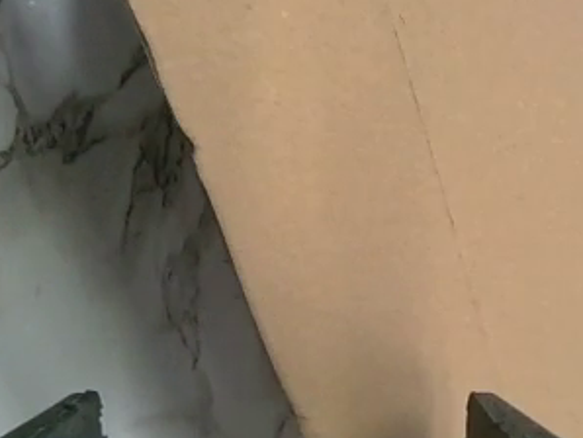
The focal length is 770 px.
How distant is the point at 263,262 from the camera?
0.137 meters

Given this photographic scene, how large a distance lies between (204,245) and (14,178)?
57 mm

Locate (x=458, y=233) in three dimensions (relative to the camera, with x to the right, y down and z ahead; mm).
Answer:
(38, 4, 173)

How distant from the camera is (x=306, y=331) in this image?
14.2cm

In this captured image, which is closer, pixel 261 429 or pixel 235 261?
pixel 235 261

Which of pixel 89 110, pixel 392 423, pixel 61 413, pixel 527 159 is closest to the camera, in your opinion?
pixel 61 413

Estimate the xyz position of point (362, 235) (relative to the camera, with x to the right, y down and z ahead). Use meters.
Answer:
(0.014, 0.004, 0.154)

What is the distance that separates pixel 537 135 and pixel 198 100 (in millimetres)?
101

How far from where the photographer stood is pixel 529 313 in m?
0.190

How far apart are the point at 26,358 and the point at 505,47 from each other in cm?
14.5

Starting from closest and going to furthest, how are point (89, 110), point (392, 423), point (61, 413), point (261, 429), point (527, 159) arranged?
1. point (61, 413)
2. point (392, 423)
3. point (527, 159)
4. point (89, 110)
5. point (261, 429)

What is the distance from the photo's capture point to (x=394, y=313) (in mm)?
158

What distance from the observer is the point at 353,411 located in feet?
0.487

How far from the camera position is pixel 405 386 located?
0.159m

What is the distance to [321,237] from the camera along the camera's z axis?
0.146 m

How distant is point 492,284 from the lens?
0.591 feet

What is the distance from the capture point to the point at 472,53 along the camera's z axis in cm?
18.1

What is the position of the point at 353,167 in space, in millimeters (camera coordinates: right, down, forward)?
(12, -10, 153)

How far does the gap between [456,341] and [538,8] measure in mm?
90

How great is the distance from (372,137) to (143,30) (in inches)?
2.05

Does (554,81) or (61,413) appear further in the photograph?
(554,81)
